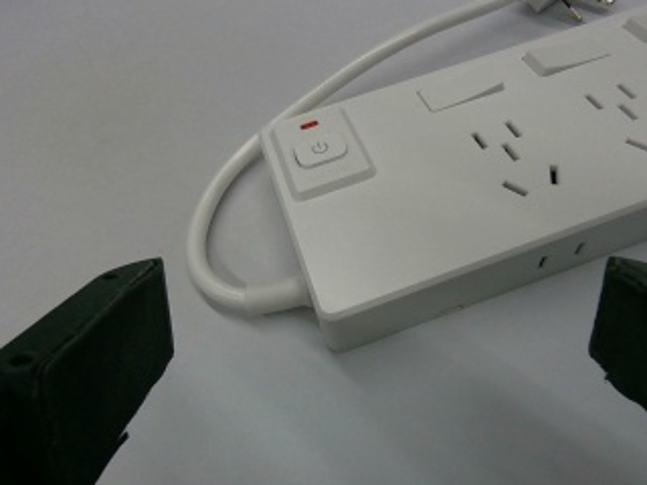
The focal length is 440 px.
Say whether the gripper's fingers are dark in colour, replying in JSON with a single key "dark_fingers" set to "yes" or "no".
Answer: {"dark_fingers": "yes"}
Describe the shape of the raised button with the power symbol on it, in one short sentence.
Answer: It is a rectangle with rounded corners.
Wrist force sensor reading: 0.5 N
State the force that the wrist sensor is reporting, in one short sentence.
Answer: The wrist sensor is reporting a force of 0.5 N.
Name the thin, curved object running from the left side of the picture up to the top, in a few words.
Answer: A white power cord
i need the depth for the power button at pixel (318, 154)
I need it in cm.
Answer: 15.1
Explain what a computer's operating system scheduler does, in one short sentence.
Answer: It decides which process or thread runs on the processor and when.
